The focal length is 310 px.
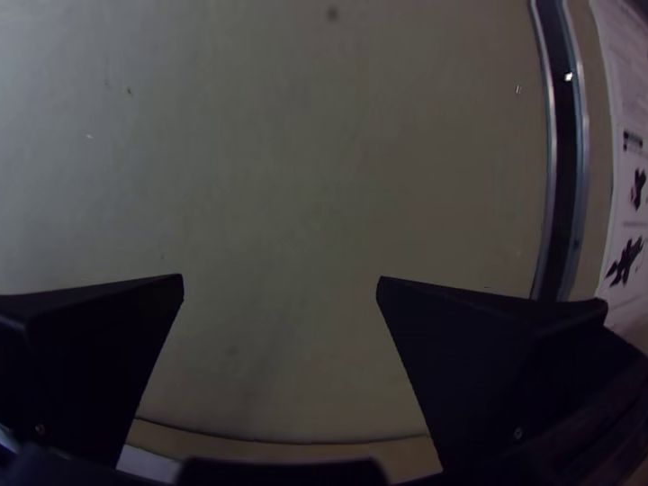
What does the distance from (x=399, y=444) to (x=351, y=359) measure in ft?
0.69

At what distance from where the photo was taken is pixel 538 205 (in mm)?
415

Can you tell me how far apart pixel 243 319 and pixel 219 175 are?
0.20 m

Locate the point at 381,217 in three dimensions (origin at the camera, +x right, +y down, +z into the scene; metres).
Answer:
(0.074, -0.032, 0.394)

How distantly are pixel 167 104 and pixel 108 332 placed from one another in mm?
381

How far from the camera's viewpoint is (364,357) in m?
0.44

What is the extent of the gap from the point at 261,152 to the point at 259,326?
23.4cm

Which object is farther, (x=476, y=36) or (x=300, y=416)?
(x=300, y=416)

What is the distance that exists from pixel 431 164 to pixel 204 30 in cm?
35.7

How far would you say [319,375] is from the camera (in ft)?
1.44

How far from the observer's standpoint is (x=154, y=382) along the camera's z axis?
0.43 m

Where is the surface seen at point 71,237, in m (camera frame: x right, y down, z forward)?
(-0.389, 0.004, 0.365)

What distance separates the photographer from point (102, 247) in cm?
37.3

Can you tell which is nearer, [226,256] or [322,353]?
[226,256]

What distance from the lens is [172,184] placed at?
0.36m

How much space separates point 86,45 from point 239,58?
27.2cm

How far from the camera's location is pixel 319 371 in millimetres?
437

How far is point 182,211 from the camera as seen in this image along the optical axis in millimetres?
372

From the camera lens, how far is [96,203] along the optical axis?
1.177 ft

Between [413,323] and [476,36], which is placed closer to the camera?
[413,323]

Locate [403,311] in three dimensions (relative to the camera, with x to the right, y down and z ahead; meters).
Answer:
(0.026, 0.022, 0.096)
